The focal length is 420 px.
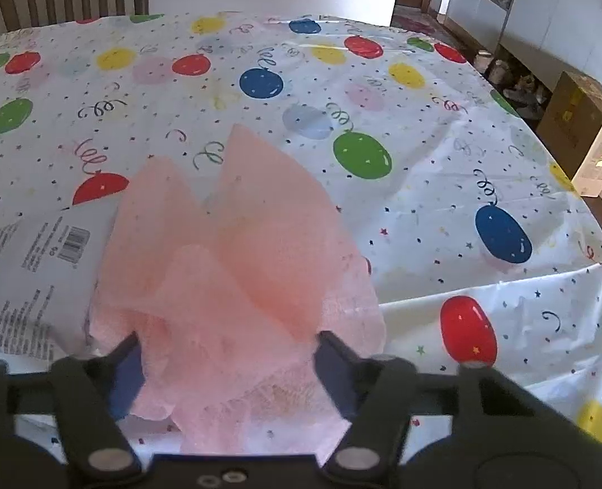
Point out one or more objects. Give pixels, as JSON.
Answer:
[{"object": "pink tissue", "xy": [239, 264]}]

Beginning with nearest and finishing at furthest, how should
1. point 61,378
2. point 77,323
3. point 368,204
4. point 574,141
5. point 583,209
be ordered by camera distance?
point 61,378 → point 77,323 → point 368,204 → point 583,209 → point 574,141

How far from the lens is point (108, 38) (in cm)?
37.6

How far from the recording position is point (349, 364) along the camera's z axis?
10.3 cm

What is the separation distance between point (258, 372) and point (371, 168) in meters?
0.198

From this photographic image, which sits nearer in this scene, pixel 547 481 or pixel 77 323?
pixel 547 481

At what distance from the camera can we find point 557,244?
0.276 m

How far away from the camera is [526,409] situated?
2.85 inches

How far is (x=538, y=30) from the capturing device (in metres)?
1.759

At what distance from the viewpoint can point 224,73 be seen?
34.9cm

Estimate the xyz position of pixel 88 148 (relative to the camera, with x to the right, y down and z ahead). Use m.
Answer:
(-0.151, -0.070, 0.268)

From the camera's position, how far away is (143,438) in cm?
15.5

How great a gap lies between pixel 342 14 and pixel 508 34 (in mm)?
1499

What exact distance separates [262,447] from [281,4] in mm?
1181

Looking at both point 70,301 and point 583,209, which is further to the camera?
point 583,209

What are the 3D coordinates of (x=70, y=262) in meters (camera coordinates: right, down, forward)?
(-0.111, 0.009, 0.182)

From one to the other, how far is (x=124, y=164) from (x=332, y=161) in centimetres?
14.4

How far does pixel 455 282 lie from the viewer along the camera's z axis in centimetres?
24.0
